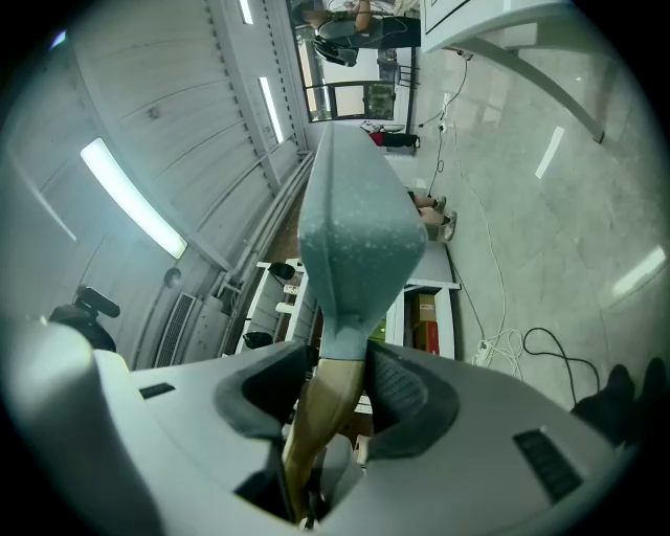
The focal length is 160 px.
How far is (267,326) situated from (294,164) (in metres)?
4.02

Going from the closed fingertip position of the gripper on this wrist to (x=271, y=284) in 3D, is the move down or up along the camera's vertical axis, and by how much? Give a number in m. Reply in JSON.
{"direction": "down", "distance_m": 0.140}

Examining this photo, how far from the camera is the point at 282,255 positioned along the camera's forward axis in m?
2.49

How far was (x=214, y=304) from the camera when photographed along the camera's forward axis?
66.04 inches

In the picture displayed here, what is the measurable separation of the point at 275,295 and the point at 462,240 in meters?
2.04

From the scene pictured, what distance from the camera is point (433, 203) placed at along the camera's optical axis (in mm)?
1733

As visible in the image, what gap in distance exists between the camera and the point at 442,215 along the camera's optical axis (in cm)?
163.2

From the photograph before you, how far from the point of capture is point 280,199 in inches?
114.16

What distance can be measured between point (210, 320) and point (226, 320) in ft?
0.86

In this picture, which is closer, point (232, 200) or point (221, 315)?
point (221, 315)

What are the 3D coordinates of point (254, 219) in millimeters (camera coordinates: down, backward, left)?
(-860, -2666, 1455)

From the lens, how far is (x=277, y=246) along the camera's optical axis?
2.62 meters

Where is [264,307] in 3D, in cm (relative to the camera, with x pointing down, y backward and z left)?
(42.5, -153.6, 72.5)

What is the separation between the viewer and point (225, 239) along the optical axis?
208.6 centimetres

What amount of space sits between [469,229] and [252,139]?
10.971ft

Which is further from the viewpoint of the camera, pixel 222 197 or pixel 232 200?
pixel 232 200

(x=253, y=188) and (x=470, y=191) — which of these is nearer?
(x=470, y=191)

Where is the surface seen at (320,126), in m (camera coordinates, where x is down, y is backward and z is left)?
(-3.729, -3.404, 0.361)

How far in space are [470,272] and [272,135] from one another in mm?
3903

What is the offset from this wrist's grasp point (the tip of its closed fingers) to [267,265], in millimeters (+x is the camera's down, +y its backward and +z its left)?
(-62, -1443, 677)

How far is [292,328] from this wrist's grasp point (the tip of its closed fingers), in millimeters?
1324

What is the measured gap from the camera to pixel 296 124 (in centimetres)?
324.7

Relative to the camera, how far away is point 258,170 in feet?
8.18

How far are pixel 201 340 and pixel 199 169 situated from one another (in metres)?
2.10

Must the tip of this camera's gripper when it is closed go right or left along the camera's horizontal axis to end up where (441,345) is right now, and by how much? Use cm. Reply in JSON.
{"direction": "right", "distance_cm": 95.4}

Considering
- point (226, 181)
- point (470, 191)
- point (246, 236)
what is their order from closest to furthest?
point (470, 191) < point (226, 181) < point (246, 236)

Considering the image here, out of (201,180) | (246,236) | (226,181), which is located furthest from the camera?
(246,236)
